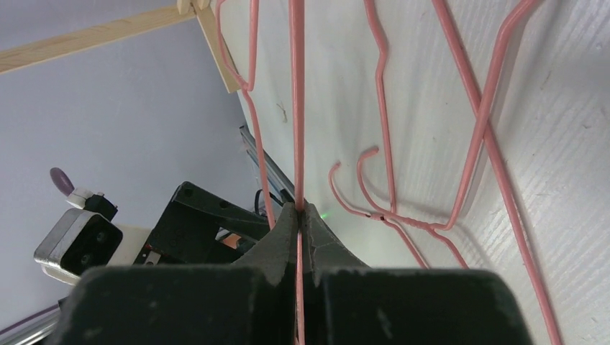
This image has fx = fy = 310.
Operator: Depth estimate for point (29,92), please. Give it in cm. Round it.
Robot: The depth is 49 centimetres.
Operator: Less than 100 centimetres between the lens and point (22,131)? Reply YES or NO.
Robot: YES.
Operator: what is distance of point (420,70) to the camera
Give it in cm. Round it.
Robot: Approximately 17 centimetres.
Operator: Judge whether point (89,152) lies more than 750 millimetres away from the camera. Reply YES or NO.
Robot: NO.
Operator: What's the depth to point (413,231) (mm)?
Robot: Depth: 258 millimetres.
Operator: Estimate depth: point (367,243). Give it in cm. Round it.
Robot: 36 centimetres, roughly.
